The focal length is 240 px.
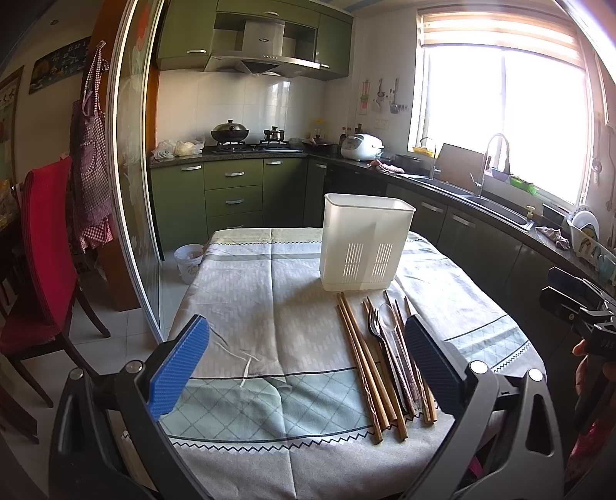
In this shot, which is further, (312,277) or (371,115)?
(371,115)

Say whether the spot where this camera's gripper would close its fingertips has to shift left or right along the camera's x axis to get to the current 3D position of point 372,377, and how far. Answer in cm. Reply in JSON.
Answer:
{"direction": "right", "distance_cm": 8.1}

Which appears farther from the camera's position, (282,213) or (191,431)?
(282,213)

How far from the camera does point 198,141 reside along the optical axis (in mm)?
1665

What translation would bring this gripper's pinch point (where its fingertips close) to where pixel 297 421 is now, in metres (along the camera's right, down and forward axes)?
(-0.008, 0.144, 0.072)

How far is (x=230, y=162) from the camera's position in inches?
63.42

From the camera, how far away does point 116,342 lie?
3.050 feet

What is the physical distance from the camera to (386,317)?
0.357 meters

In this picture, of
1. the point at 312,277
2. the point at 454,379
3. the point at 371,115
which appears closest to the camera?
the point at 454,379

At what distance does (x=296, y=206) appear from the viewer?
2.080m

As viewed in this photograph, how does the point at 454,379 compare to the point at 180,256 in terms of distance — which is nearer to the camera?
the point at 454,379

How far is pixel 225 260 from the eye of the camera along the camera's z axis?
47.2 centimetres

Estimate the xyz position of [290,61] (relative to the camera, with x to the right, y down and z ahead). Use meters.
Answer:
(-0.130, -1.554, 1.466)

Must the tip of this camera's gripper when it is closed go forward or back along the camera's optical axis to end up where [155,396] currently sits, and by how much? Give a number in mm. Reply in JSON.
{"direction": "back", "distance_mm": 73}

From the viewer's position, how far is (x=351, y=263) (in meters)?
0.382

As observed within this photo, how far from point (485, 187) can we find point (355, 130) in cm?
128.4

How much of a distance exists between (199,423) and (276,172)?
1848mm

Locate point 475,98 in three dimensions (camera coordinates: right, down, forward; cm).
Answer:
(120.8, -109.3, 108.8)

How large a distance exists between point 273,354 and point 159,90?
7.518ft

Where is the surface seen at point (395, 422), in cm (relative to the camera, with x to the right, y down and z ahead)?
(9.9, 19.0, 19.9)

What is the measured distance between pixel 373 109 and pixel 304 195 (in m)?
1.037

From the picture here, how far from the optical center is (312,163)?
1.854 m

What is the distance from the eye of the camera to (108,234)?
0.910 meters

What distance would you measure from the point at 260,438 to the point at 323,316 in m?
0.207

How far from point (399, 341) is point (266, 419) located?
21.1cm

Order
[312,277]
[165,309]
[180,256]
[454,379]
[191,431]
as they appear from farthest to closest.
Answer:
[180,256], [165,309], [312,277], [191,431], [454,379]

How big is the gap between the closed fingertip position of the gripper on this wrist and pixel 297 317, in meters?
0.227
